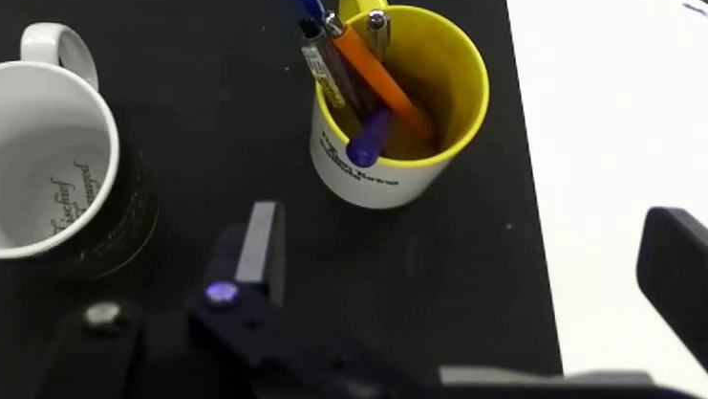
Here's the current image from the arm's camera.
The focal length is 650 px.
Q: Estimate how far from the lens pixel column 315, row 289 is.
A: 14.8 in
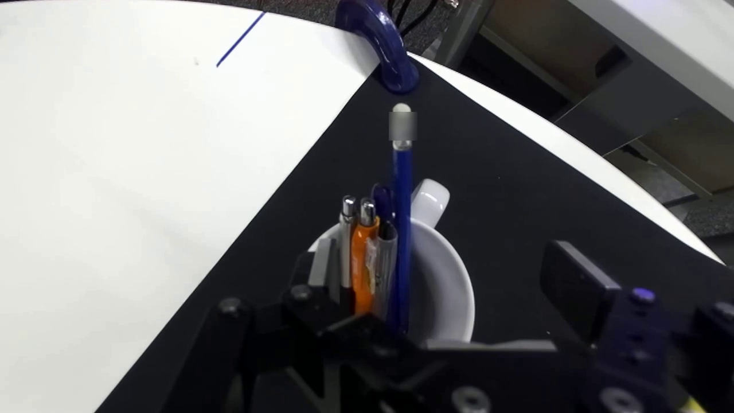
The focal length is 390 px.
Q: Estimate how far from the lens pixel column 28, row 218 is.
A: 10.9 in
